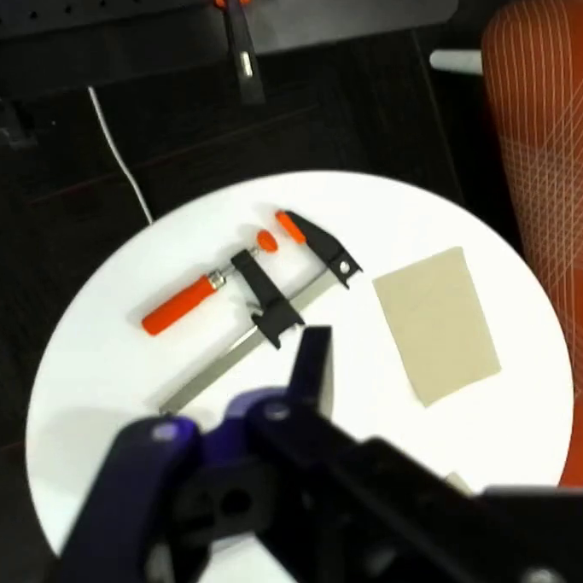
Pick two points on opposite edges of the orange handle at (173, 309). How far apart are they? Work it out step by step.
True size ≈ 7.6 cm
Edge pixels: (145, 329), (210, 283)
Size in pixels = √((210 - 145)² + (329 - 283)²) = 80 px
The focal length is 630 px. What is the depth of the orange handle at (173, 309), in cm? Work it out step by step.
Distance = focal length · true size / size in pixels = 630 · 7.6 / 80 = 59.9 cm
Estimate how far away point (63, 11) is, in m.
0.473
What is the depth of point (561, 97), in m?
0.963
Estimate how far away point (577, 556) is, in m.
0.081
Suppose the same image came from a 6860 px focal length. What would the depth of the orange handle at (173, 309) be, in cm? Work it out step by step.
Distance = focal length · true size / size in pixels = 6860 · 7.6 / 80 = 651.7 cm
